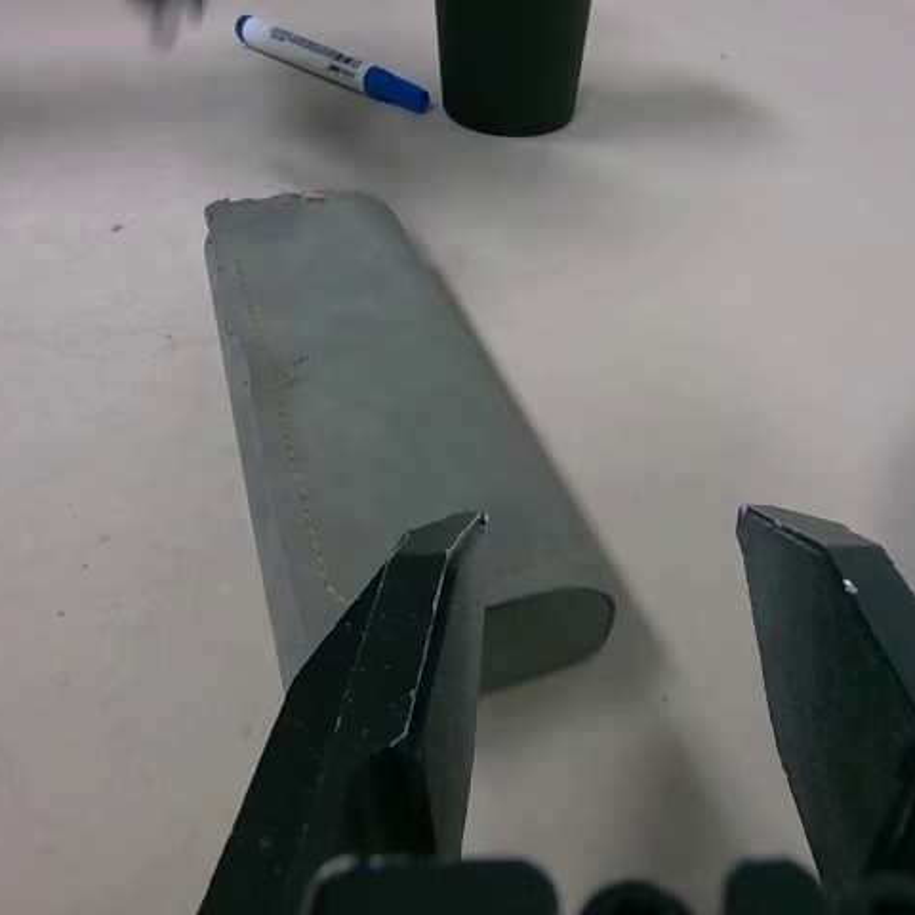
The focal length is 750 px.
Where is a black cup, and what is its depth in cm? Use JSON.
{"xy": [509, 52], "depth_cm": 28.3}
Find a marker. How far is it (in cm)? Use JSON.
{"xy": [267, 39], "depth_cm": 32.9}
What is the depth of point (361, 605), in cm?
7.6
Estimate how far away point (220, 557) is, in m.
0.160
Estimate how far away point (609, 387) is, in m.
0.199
